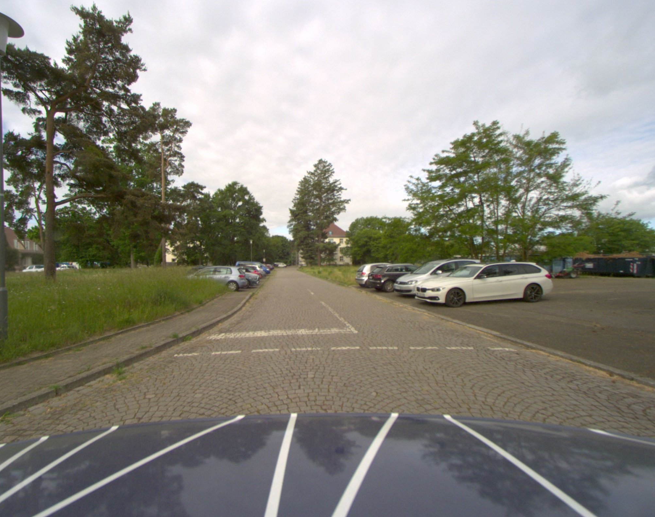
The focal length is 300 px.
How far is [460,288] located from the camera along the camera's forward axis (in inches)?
413

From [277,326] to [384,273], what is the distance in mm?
9012

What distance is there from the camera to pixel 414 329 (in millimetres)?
7747

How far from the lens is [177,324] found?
25.4 ft

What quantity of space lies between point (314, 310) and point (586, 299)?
10.1 meters

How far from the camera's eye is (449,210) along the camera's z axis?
2328 cm

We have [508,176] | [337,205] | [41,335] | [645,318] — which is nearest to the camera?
[41,335]

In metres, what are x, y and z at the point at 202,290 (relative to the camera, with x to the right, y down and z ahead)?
(-5.44, 1.40, 12.30)

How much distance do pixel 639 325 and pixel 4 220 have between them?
241 feet

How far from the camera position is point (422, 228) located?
67.4ft

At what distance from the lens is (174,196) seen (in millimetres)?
57577

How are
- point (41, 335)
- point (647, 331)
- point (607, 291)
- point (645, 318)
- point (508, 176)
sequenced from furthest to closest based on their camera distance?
point (508, 176) → point (607, 291) → point (645, 318) → point (647, 331) → point (41, 335)

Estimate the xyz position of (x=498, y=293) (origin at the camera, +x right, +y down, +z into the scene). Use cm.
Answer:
(560, 120, 1070)

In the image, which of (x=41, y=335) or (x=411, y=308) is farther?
(x=411, y=308)

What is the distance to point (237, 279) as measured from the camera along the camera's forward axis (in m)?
16.3

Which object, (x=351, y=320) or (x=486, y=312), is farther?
(x=486, y=312)

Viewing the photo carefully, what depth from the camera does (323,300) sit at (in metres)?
13.1

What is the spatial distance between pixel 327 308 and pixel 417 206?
14084 mm

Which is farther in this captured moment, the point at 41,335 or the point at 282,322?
the point at 282,322

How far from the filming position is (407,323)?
8.53 meters

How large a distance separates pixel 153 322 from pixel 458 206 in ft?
59.4

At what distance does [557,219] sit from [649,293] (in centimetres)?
830

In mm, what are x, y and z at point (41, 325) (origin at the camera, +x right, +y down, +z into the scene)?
(-5661, 1328, 5245)
